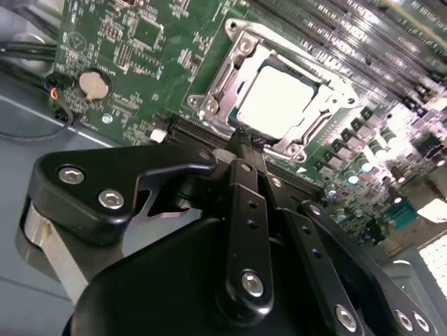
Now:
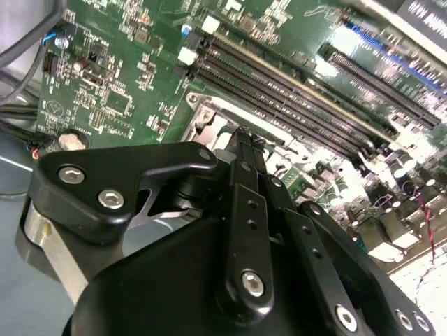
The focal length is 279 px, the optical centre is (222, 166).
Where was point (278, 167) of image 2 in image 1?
[321, 113]
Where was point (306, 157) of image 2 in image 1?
[352, 101]
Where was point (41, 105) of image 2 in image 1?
[61, 38]
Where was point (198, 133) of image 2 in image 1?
[236, 68]
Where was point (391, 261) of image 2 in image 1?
[442, 221]
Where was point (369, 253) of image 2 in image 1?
[416, 214]
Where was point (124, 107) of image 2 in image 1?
[154, 39]
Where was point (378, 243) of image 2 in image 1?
[428, 200]
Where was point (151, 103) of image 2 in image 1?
[184, 33]
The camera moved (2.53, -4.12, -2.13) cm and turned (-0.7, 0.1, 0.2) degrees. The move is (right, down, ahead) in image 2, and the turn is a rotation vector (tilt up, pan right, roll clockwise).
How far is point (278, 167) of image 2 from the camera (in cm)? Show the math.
Same point in image 1: (321, 113)
Lens distortion: small
Corrected for the turn = (321, 113) rotated by (0.7, -0.1, -0.2) degrees = (320, 109)
Shift in y = 109 - 167 = -58 px
Pixels from centre = 109 - 166 = -57 px
Depth = (focal length × move down - pixels from centre × move ahead) / shift = (279 × (-4.12) - (-57) × (-2.13)) / (-58) = (-1149.48 - 121.41) / (-58) = -1270.89 / (-58) = 21.9 cm
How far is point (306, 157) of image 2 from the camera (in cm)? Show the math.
Same point in image 1: (352, 101)
Lens distortion: small
Corrected for the turn = (352, 101) rotated by (0.7, -0.1, -0.2) degrees = (352, 97)
Shift in y = 97 - 157 = -60 px
Pixels from centre = 97 - 166 = -69 px
Depth = (focal length × move down - pixels from centre × move ahead) / shift = (279 × (-4.12) - (-69) × (-2.13)) / (-60) = (-1149.48 - 146.97) / (-60) = -1296.45 / (-60) = 21.6 cm
